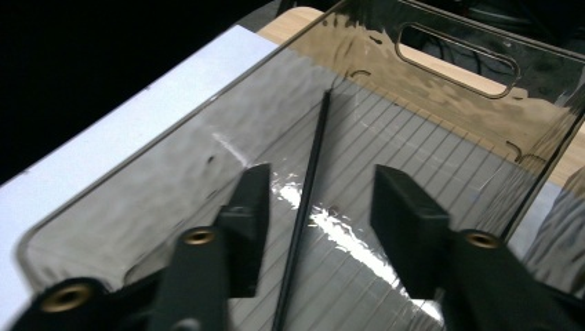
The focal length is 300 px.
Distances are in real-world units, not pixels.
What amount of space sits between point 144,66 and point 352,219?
396mm

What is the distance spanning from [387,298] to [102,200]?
0.538ft

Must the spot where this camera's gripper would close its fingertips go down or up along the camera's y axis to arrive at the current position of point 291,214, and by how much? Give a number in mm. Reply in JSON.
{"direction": "down", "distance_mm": 27}

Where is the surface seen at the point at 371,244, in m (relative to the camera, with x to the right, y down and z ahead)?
(0.050, 0.050, 0.189)

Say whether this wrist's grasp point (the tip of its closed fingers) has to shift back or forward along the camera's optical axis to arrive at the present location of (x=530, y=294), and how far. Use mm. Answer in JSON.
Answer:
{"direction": "back", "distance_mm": 61}

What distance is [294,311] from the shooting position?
6.84 inches

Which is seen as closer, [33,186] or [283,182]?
[283,182]

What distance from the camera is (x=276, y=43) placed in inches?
12.75

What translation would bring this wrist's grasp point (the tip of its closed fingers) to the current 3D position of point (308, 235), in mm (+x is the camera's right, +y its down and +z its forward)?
(2, 39, 83)

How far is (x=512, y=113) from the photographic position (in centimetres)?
20.1

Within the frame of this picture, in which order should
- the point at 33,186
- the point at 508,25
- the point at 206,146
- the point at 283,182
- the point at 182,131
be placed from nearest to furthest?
1. the point at 182,131
2. the point at 206,146
3. the point at 283,182
4. the point at 33,186
5. the point at 508,25

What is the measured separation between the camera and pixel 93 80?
390 millimetres

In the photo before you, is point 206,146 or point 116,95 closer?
point 206,146

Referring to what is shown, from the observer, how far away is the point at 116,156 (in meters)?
0.252

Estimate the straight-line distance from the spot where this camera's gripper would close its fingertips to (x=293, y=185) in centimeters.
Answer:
10.5

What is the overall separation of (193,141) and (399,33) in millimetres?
167

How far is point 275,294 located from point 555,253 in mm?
167

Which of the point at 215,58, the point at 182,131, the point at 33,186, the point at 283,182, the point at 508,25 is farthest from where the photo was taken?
the point at 508,25

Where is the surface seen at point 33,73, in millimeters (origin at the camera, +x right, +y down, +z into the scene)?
(-298, -106, 343)

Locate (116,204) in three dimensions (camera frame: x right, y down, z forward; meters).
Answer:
(-0.095, 0.021, 0.161)

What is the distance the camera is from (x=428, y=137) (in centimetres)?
22.7

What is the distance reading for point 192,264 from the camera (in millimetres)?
59

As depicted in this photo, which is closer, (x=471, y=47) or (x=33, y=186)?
(x=471, y=47)

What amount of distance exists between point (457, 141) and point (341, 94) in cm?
9.8

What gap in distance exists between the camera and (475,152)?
8.49 inches

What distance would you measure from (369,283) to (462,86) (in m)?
0.155

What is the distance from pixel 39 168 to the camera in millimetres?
254
